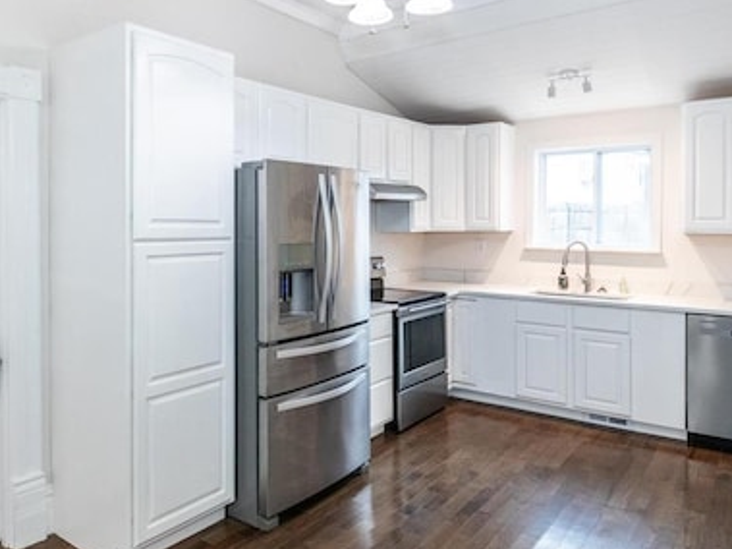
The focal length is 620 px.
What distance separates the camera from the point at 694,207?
4.68m

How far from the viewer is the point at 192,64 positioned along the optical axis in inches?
109

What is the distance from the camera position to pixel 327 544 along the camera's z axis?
296 cm

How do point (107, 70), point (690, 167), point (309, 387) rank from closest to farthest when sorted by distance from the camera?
point (107, 70)
point (309, 387)
point (690, 167)

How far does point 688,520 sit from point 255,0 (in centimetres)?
391

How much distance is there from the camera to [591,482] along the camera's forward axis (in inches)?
149

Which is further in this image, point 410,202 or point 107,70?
point 410,202

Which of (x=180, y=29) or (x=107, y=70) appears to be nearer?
(x=107, y=70)

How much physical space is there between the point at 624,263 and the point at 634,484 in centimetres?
208

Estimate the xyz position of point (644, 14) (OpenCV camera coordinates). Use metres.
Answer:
(1.66, -1.57, 3.90)

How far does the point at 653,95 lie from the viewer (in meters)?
4.89

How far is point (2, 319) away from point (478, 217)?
3.95 metres

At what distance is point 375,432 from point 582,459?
133 cm

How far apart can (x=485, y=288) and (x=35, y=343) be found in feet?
11.9

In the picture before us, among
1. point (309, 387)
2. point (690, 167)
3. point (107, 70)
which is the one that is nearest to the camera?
point (107, 70)

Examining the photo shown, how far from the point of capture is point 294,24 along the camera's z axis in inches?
173

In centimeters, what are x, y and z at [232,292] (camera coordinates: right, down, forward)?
(-68, 9, 306)

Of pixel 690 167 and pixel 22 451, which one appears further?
pixel 690 167

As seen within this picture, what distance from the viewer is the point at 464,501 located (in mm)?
3457

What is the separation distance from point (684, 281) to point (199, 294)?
153 inches

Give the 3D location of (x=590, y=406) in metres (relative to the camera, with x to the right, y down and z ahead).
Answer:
(1.63, 0.97, 4.80)

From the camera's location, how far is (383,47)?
4.76 meters

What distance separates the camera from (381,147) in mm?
4831
